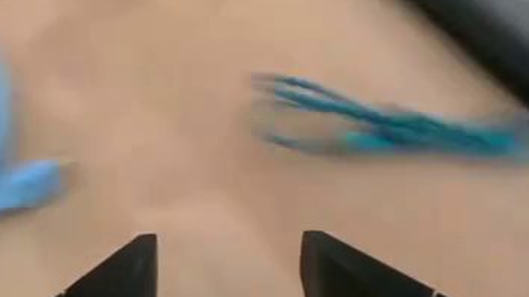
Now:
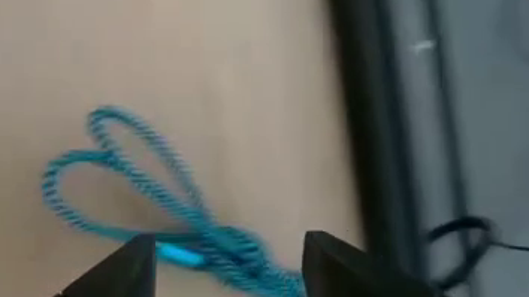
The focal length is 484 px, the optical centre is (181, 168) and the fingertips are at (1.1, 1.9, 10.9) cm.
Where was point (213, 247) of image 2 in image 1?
[380, 122]
